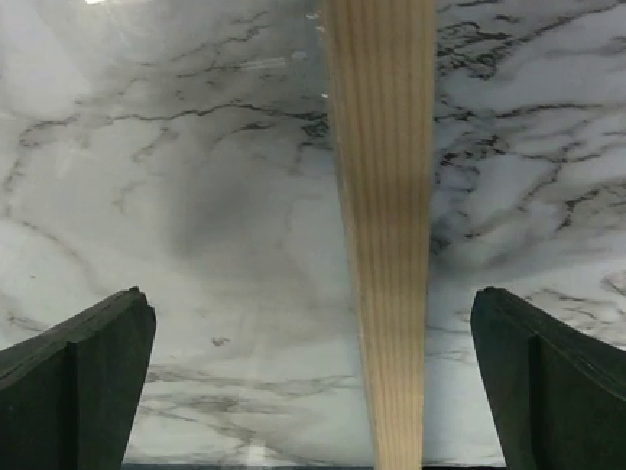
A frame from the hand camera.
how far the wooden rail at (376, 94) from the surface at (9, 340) 17.8 cm
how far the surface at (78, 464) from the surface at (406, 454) 12.3 cm
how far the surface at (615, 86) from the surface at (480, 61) 2.7 cm
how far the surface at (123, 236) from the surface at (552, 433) 11.8 cm
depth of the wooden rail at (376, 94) 9.7 cm
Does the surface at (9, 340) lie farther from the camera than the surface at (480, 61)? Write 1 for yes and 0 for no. 1
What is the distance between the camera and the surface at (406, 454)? 19.7 cm
